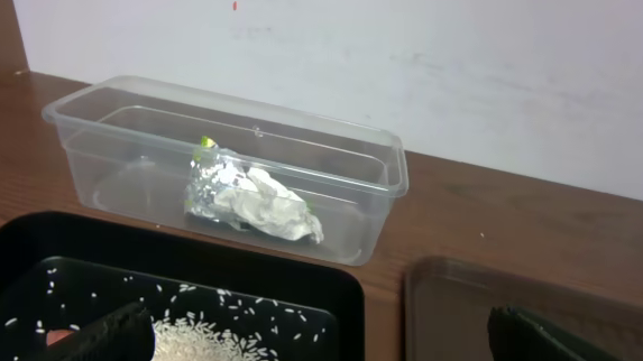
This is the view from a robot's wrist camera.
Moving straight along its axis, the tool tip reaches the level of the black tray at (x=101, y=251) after 17.2 cm.
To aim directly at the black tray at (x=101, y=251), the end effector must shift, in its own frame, down.
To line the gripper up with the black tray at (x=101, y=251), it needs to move 17.7 cm to the left.
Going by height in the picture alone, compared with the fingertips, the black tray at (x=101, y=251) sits higher.
